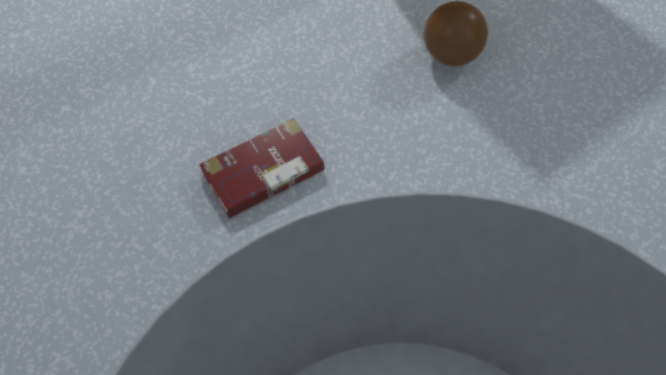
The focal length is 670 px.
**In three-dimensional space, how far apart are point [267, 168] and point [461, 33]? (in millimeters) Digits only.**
151

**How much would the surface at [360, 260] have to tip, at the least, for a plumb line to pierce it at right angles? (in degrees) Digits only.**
88

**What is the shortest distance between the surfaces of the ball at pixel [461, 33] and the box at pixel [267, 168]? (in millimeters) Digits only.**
103

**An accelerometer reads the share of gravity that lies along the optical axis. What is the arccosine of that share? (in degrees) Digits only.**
30

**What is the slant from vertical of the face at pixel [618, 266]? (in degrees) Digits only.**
0

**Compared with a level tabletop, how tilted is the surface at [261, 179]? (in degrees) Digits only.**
0

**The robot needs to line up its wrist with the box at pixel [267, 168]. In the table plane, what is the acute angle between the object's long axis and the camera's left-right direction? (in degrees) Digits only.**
31

